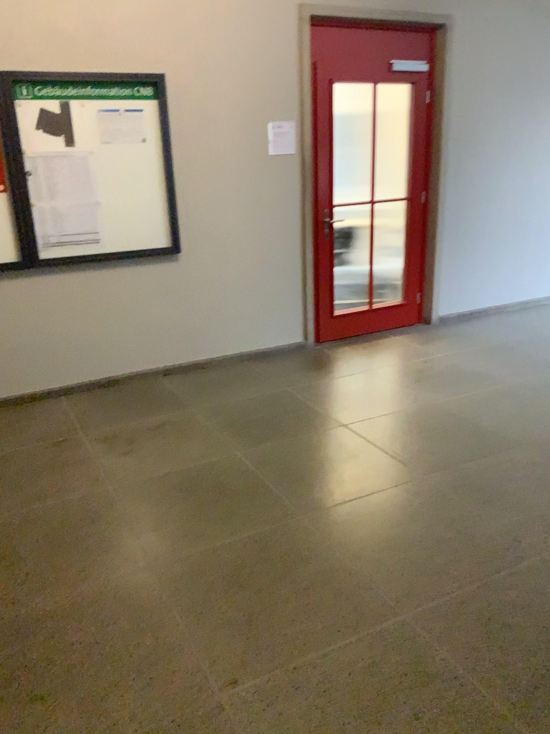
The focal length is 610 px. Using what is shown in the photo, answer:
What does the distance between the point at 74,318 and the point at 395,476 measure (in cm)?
236

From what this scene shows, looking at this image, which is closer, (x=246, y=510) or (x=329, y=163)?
(x=246, y=510)

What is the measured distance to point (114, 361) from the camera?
14.0 ft

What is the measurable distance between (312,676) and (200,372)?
2793 mm

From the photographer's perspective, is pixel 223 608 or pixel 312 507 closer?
pixel 223 608

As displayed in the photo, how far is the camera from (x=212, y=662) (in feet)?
6.19

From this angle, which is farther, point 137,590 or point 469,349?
point 469,349

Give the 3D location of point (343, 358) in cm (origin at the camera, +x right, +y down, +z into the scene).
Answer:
(54, 0, 466)

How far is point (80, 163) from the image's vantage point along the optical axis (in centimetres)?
380

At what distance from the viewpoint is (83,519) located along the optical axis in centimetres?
267

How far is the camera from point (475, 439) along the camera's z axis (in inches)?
130

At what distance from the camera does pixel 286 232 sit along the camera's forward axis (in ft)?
15.1

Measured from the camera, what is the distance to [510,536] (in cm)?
246

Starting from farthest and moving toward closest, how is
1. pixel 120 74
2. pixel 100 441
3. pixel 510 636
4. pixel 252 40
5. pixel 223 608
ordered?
pixel 252 40
pixel 120 74
pixel 100 441
pixel 223 608
pixel 510 636

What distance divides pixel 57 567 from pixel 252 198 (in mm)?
2927

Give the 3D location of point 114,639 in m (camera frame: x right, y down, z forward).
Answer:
(-0.52, 0.92, 1.99)

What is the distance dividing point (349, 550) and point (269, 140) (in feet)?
9.96

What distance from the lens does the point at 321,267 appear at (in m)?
4.79

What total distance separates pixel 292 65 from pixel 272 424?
255 centimetres

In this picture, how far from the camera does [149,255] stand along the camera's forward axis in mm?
4145

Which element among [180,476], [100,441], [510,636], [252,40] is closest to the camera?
[510,636]

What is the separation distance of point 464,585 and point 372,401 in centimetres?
173

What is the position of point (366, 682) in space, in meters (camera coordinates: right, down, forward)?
(0.27, 0.96, 1.80)
